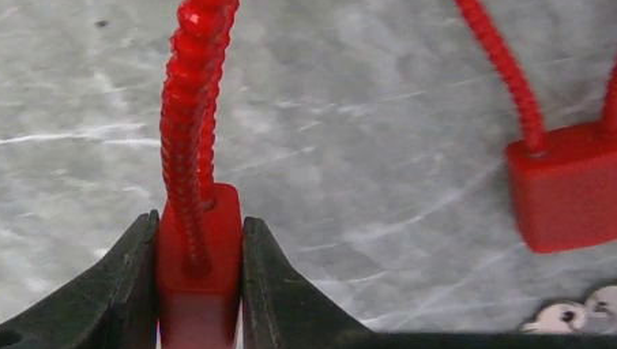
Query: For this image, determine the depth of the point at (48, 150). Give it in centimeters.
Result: 16.6 centimeters
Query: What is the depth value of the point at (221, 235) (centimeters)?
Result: 12.5 centimeters
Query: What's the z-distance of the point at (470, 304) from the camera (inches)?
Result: 8.7 inches
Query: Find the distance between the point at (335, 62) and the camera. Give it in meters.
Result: 0.164 meters
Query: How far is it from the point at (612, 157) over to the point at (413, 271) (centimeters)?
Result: 7.1 centimeters
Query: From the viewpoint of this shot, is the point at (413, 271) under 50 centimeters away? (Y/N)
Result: Y
